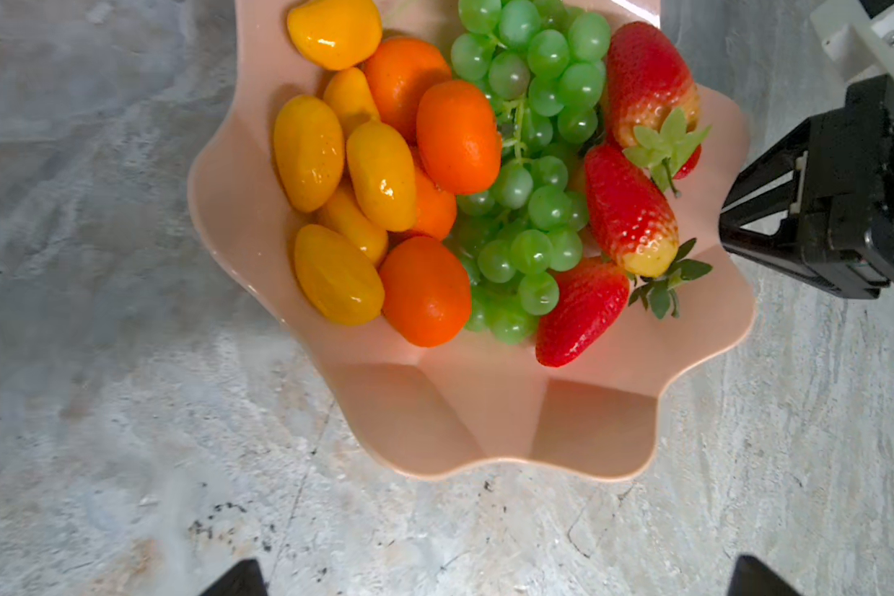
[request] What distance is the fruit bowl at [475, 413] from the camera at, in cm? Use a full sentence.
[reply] In camera coordinates, the fruit bowl at [475, 413] has a depth of 19.4 centimeters.
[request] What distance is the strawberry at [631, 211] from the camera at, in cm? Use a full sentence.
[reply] In camera coordinates, the strawberry at [631, 211] has a depth of 21.2 centimeters.
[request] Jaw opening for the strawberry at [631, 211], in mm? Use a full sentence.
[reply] Measured across, the strawberry at [631, 211] comes to 35 millimeters.
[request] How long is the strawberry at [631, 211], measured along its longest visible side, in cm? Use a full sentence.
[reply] The overall length of the strawberry at [631, 211] works out to 5.3 centimeters.
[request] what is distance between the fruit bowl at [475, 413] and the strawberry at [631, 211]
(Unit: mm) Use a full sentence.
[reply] Taking depth into account, the fruit bowl at [475, 413] and the strawberry at [631, 211] are 105 millimeters apart.
